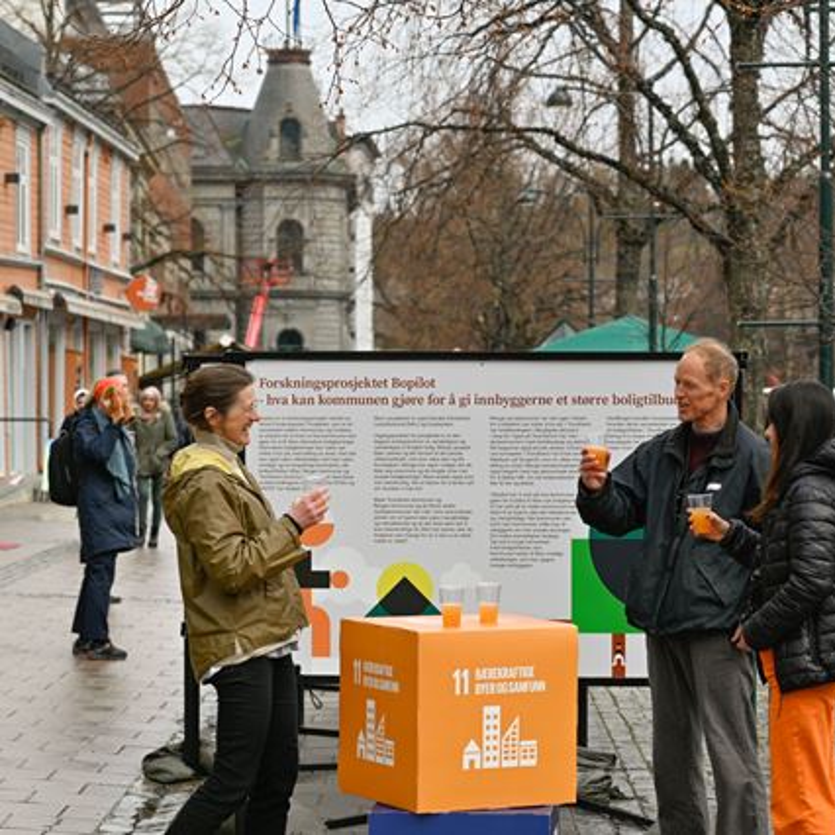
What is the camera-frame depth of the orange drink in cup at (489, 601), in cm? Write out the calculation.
Edge pixels: (489, 582), (489, 626)
Actual size across the line of sight ~ 12.8 cm
Apparent size = 626 - 582 = 44 px
Focal length ~ 2300 px
Depth = focal length * actual size / apparent size = 2300 * 12.8 / 44 = 669.1 cm
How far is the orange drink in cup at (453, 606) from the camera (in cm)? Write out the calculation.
Edge pixels: (451, 585), (451, 628)
Actual size across the line of sight ~ 12.3 cm
Apparent size = 628 - 585 = 43 px
Depth = focal length * actual size / apparent size = 2300 * 12.3 / 43 = 657.9 cm
